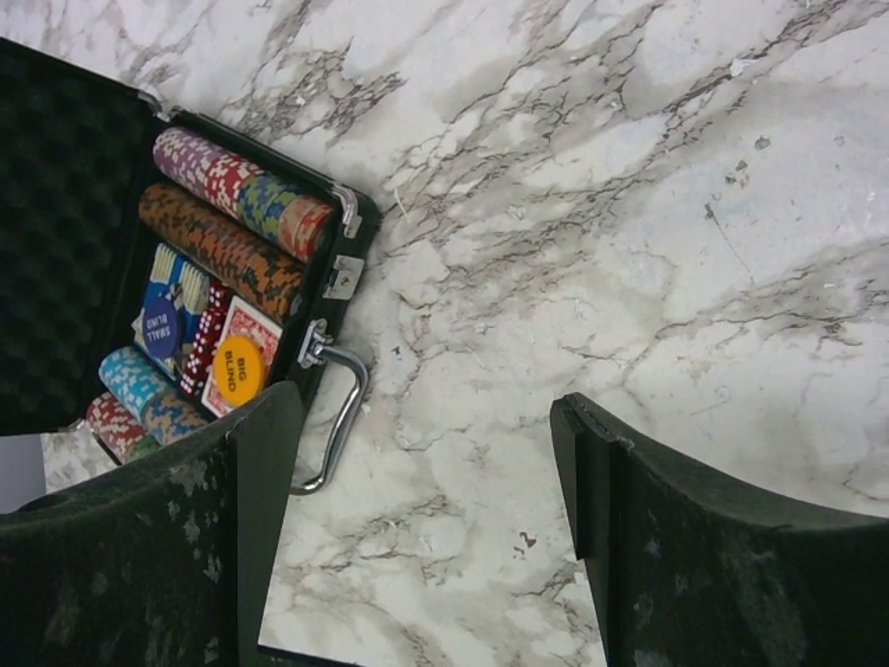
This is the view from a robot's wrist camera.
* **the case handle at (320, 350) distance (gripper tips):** 20.7 cm
